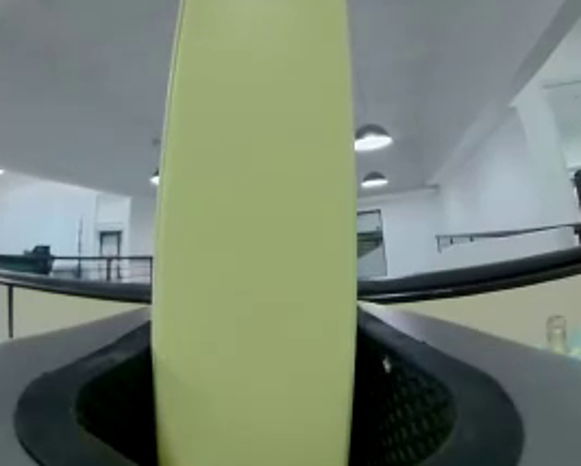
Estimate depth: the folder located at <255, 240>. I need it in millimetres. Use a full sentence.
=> The camera is separated from the folder located at <255, 240> by 75 millimetres.
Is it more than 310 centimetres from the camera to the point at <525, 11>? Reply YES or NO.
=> NO
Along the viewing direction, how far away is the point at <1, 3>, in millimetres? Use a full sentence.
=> Along the camera's viewing axis, the point at <1, 3> is 1994 millimetres out.
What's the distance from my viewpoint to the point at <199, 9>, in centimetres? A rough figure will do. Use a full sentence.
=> The point at <199, 9> appears at a camera distance of 7 centimetres.
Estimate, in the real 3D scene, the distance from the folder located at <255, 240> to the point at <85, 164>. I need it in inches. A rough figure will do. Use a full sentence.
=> As the crow flies, the folder located at <255, 240> to the point at <85, 164> is 235 inches.
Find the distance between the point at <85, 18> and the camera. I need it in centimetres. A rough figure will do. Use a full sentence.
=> From the lens, the point at <85, 18> is about 247 centimetres away.
